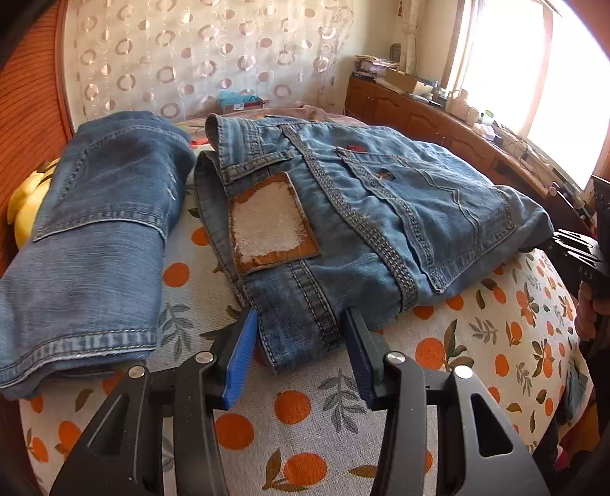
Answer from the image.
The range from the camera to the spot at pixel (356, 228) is 5.1 in.
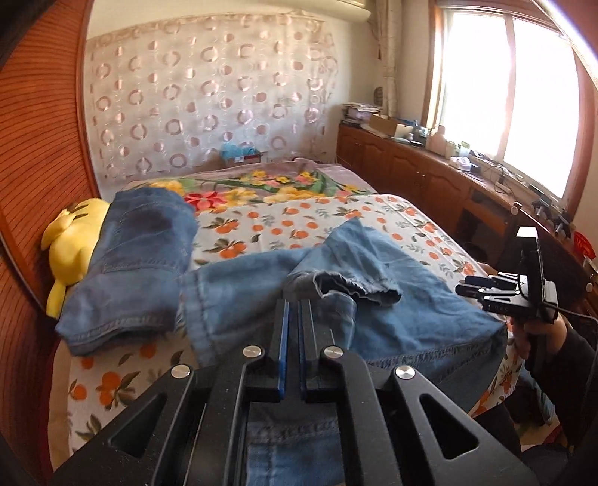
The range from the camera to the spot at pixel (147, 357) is 7.0 in.
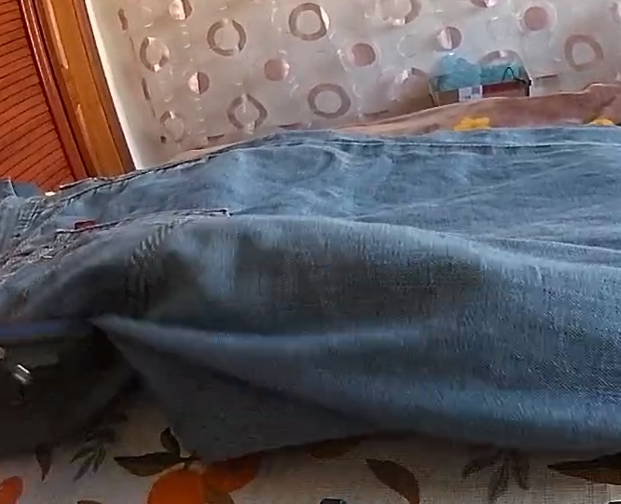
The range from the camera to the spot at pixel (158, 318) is 8.3 in.
